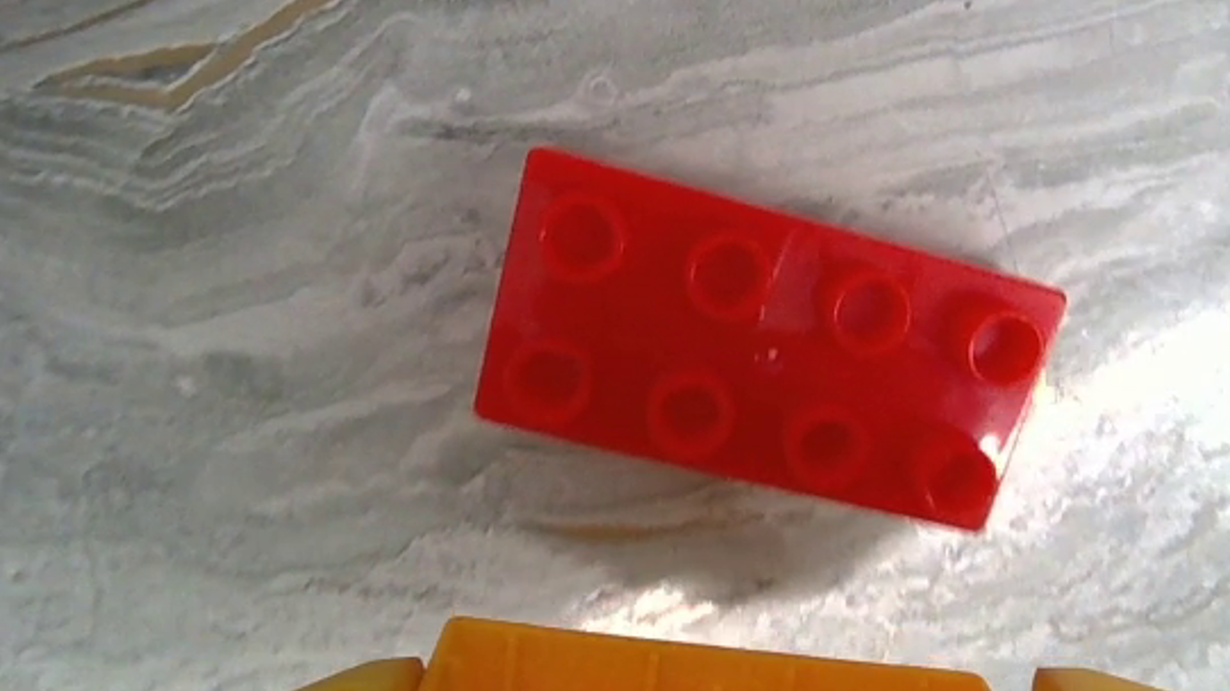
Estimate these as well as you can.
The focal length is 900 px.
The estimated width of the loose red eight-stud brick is 30 mm.
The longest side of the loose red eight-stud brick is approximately 62 mm.
